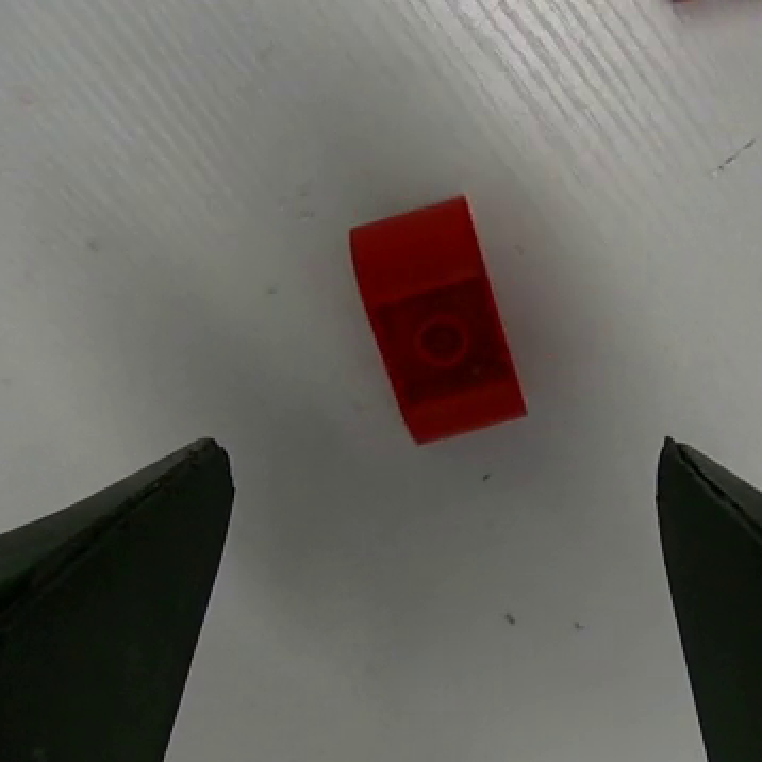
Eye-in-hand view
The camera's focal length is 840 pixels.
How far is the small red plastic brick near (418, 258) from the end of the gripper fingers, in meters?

0.075

